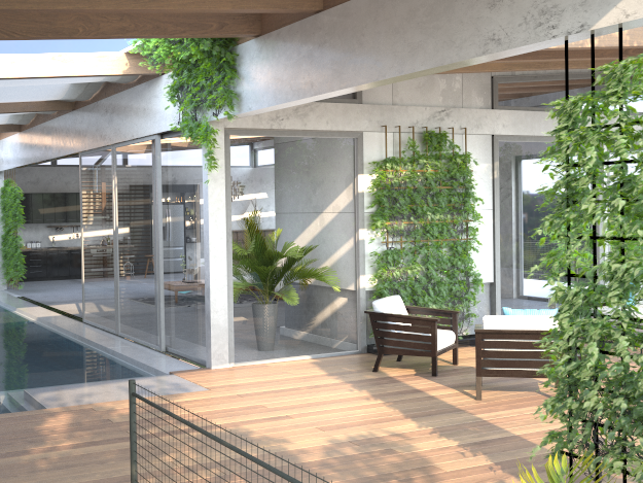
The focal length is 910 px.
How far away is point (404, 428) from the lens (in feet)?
23.8

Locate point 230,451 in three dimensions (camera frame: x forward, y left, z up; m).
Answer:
(6.59, 0.66, -1.52)

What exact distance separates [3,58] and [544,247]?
7311mm

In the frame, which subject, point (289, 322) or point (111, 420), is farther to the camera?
point (289, 322)

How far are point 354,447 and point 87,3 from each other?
3820mm

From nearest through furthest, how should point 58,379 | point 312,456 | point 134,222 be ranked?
point 312,456
point 58,379
point 134,222

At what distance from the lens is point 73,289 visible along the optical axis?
67.7 ft

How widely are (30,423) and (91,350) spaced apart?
4.54 m

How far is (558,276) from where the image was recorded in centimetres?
560

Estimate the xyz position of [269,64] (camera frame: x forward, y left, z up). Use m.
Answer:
(8.54, 0.49, 1.66)

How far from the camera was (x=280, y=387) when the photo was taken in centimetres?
892

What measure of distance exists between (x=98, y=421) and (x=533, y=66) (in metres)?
7.07

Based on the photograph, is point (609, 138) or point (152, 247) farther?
point (152, 247)

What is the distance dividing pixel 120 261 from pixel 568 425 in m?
8.44

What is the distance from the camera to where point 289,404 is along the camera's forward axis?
8.17 meters

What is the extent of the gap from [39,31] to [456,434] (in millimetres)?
4779

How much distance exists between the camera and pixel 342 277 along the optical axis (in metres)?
10.9

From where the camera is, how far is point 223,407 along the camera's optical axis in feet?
26.5

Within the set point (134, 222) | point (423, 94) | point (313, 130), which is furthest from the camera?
point (134, 222)

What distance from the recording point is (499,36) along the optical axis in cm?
580

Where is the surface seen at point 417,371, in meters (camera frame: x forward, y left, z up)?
(9.77, -1.01, -1.37)

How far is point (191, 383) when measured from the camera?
9202mm

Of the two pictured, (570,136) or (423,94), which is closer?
(570,136)
